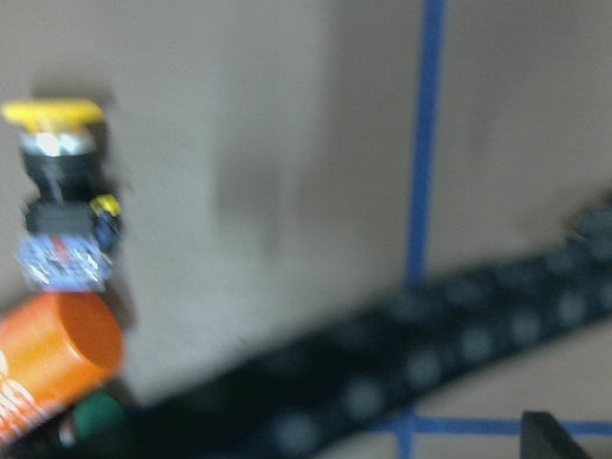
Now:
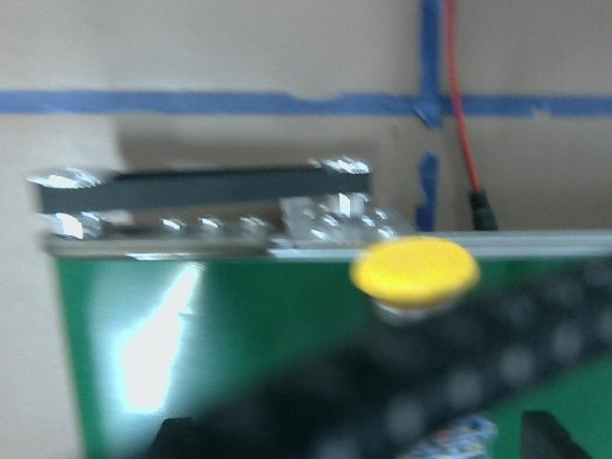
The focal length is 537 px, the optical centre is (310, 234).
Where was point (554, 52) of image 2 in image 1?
out of view
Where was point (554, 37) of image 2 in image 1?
out of view
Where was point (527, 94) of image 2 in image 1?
out of view
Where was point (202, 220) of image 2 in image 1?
out of view
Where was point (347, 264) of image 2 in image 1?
out of view
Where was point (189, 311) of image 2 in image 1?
out of view
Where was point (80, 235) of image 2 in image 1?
out of view
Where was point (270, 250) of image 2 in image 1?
out of view
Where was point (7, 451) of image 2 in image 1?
out of view
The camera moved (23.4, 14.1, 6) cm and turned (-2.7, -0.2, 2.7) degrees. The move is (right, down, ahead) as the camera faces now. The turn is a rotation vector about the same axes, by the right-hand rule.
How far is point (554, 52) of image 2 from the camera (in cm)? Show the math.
Match in image 1: out of view, so can't triangulate
Depth by eye ≈ 24.2 cm
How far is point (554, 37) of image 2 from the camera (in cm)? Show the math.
Match in image 1: out of view, so can't triangulate
Depth by eye ≈ 24.0 cm
